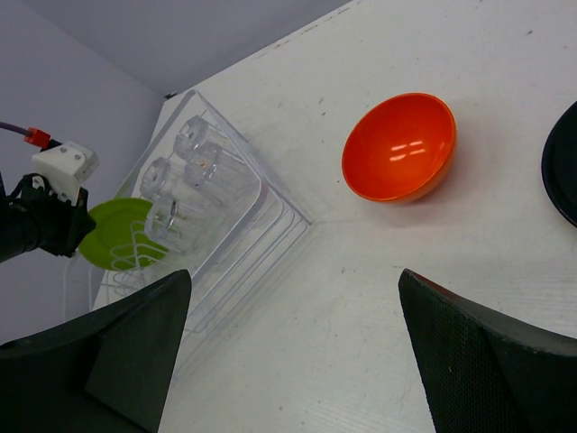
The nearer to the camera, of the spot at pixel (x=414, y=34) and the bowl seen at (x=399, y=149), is the bowl seen at (x=399, y=149).
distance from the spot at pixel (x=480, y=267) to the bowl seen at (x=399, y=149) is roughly 14 cm
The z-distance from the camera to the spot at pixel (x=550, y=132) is 28 cm.
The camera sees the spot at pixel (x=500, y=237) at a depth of 29 cm.
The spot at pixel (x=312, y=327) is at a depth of 38 cm.
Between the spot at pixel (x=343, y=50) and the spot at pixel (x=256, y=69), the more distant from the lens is the spot at pixel (x=256, y=69).
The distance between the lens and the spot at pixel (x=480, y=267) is 30 cm.
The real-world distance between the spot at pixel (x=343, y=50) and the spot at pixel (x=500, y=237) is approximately 36 cm.
